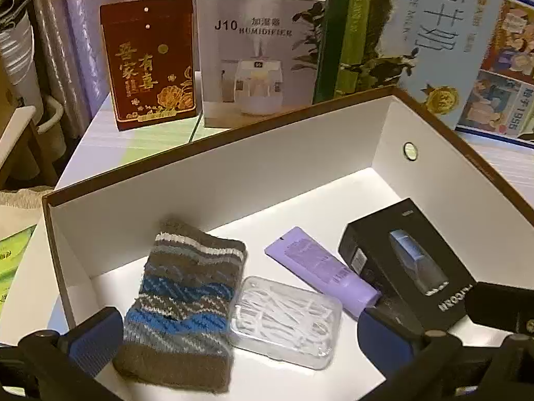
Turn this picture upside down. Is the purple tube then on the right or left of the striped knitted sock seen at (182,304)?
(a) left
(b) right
(a)
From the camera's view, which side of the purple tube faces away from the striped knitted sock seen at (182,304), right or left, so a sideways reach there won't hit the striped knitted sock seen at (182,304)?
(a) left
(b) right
(b)
